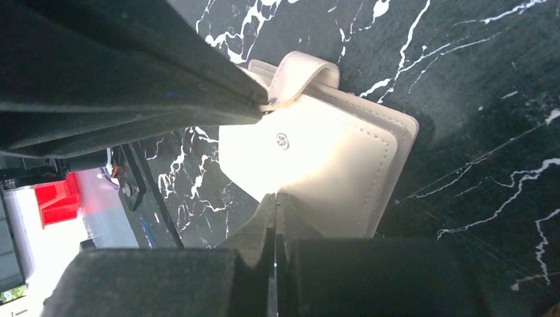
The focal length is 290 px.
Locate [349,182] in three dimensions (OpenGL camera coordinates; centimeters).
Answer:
(2.8, -0.9, -11.6)

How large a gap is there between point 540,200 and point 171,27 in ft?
0.397

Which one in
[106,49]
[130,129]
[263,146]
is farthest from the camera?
[263,146]

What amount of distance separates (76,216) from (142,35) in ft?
3.138

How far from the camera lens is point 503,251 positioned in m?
0.099

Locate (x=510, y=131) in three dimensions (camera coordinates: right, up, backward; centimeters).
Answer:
(7.4, 1.0, -9.1)

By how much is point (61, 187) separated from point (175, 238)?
555 mm

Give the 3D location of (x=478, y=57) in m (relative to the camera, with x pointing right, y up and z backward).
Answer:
(0.065, 0.034, -0.094)

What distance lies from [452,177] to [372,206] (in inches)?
1.23

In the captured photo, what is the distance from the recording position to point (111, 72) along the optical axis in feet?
0.201

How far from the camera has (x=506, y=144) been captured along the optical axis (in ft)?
0.304

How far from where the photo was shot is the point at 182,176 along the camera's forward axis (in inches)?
10.74

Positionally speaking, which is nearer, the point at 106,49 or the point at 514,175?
the point at 106,49

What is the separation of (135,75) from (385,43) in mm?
94

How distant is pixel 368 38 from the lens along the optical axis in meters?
0.119

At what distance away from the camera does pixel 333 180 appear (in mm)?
122

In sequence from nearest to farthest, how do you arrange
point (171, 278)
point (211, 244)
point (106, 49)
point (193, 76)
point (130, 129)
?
point (171, 278), point (106, 49), point (193, 76), point (130, 129), point (211, 244)

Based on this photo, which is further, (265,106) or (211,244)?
(211,244)

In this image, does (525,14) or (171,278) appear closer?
(171,278)

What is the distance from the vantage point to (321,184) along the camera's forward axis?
0.416ft

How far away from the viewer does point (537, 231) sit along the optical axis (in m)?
0.091

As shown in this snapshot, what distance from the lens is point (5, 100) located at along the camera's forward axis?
0.147ft
